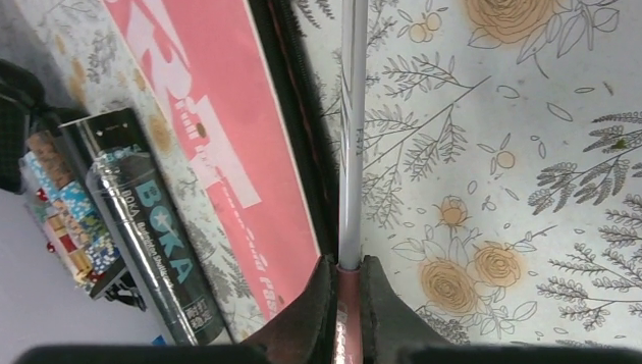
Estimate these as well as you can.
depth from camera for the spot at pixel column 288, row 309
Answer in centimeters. 9.6 centimeters
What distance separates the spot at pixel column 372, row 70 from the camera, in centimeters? 25.0 centimeters
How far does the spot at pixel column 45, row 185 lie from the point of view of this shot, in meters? 0.582 meters
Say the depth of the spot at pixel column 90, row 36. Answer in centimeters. 47.7 centimeters
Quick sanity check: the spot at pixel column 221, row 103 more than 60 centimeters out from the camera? No
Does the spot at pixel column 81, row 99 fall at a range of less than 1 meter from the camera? Yes
